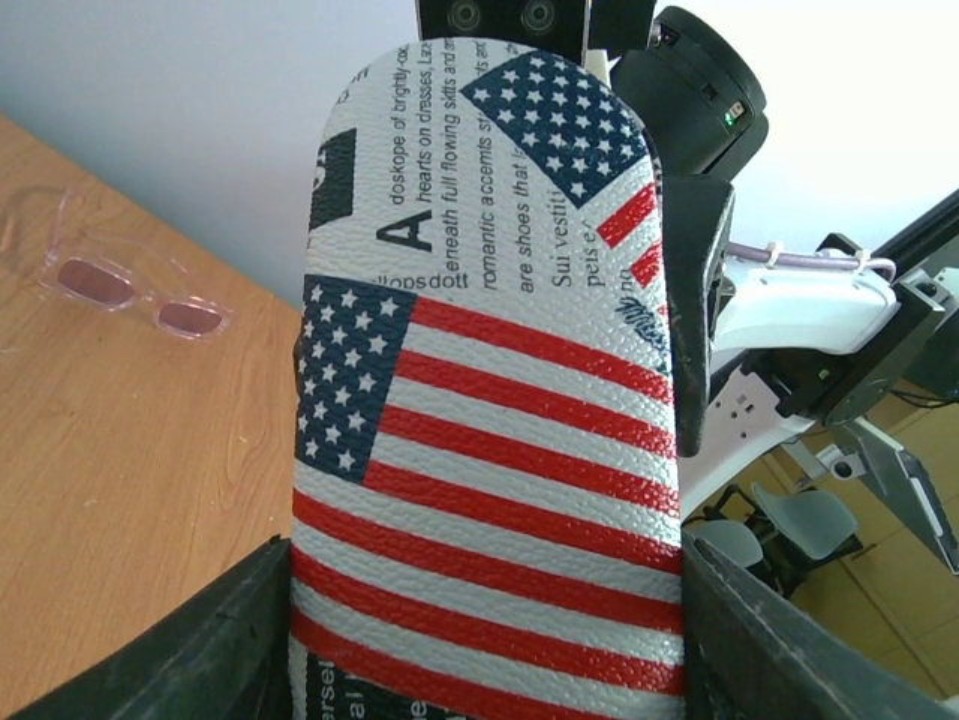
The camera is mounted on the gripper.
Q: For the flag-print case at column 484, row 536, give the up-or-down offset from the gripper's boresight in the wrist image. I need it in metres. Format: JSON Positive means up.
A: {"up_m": 0.019}
